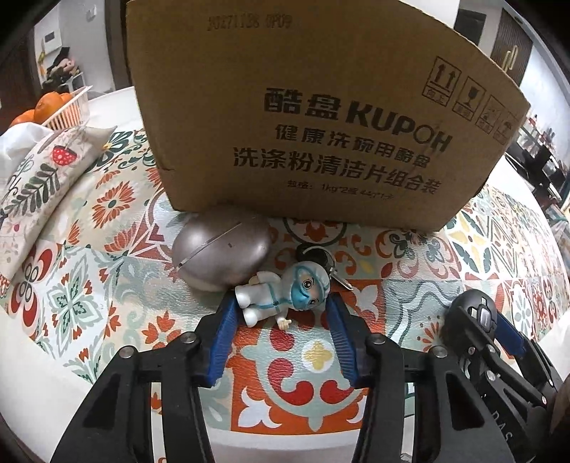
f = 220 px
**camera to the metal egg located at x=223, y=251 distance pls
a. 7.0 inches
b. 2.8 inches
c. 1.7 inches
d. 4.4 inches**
d.

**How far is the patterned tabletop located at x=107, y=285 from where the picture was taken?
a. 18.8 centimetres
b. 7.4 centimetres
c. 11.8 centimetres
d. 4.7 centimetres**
c.

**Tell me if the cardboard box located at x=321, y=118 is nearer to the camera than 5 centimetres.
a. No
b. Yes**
a.

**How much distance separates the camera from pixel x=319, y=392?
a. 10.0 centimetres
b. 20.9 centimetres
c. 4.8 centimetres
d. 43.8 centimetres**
a.

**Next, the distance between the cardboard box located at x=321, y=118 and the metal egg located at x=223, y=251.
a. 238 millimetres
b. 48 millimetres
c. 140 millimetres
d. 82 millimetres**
d.

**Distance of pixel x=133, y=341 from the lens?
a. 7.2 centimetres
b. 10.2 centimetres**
b.

